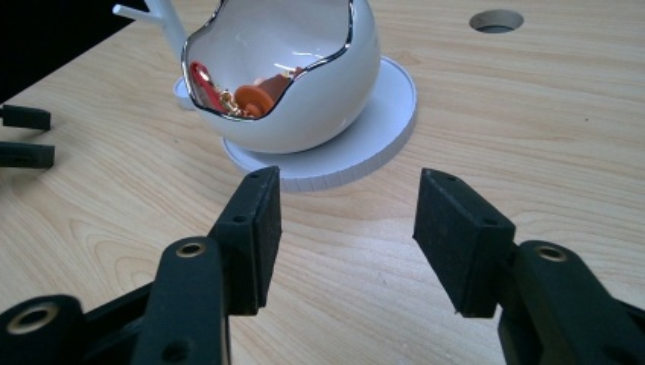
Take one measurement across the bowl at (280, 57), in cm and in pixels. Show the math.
Actual size: about 13.1 cm
Edges: (184, 76), (376, 76)
Apparent size = 376 - 184 = 192 px
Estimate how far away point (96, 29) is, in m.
0.647
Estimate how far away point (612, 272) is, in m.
0.166
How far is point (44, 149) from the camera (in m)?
0.316
